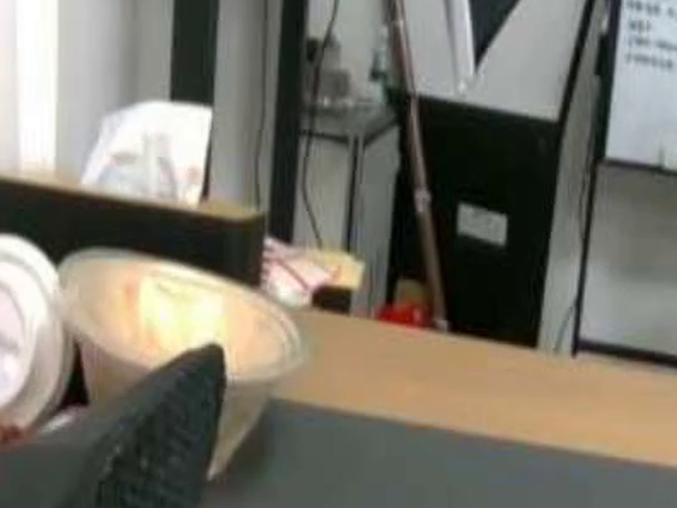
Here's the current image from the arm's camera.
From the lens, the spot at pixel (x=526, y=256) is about 280.7 centimeters away.
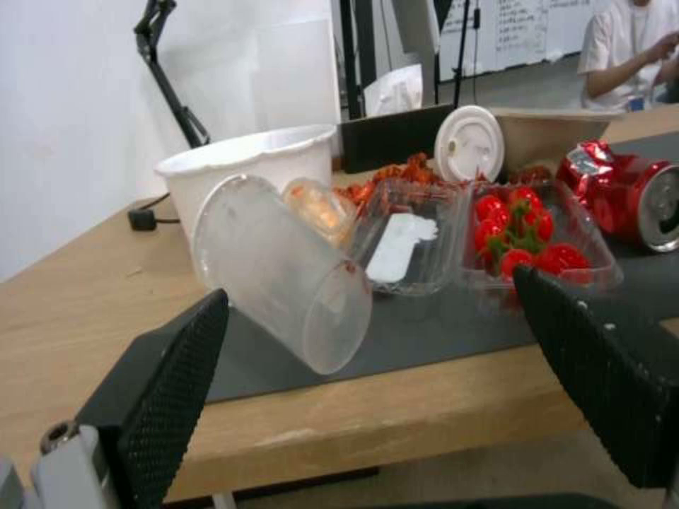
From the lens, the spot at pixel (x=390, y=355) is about 23.0 centimeters away.
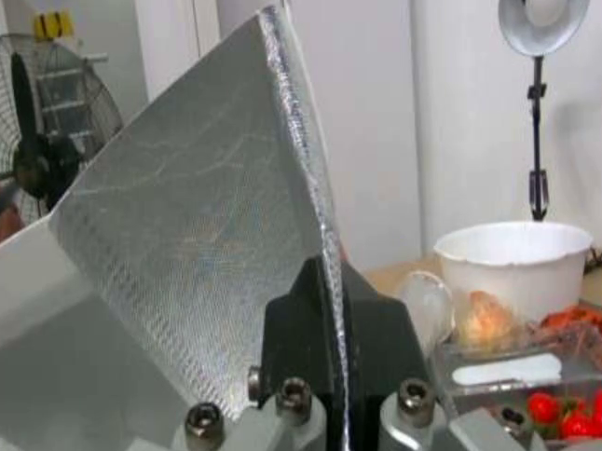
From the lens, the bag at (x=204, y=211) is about 18.8 centimeters away.
